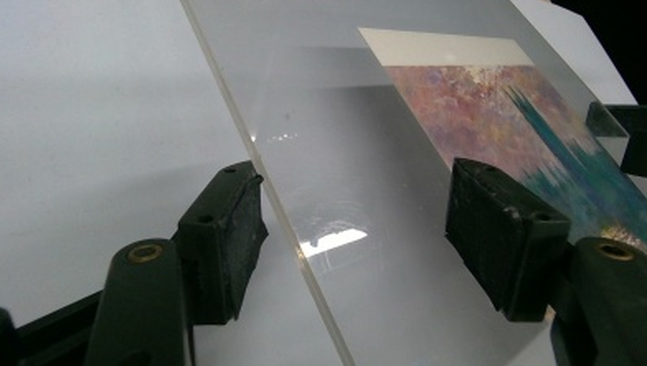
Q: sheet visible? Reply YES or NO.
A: YES
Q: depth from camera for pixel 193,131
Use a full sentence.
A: Pixel 193,131 appears at a camera distance of 12.7 cm.
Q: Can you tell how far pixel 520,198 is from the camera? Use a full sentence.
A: The distance from the camera to pixel 520,198 is 7.9 cm.
